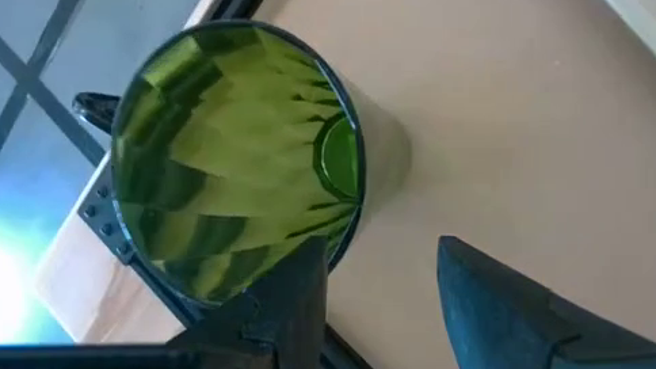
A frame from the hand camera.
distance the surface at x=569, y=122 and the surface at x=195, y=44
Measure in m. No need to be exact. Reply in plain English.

Around 0.21 metres, point to point.

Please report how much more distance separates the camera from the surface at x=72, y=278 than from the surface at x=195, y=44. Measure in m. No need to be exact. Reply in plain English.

That's about 0.24 metres.

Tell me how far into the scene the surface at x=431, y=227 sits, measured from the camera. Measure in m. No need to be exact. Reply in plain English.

About 0.28 metres from the camera.

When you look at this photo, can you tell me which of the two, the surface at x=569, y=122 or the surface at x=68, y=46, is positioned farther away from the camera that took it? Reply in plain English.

It would be the surface at x=68, y=46.

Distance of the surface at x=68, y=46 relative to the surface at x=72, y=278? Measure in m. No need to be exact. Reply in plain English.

roughly 1.58 metres

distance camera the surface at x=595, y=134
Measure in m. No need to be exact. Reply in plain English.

0.24 metres.

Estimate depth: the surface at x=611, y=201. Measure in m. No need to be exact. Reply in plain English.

Approximately 0.24 metres.

